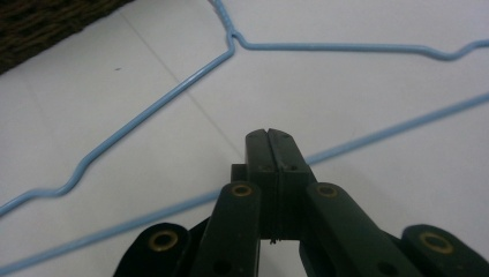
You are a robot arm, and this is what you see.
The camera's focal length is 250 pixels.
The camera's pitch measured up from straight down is 24°.
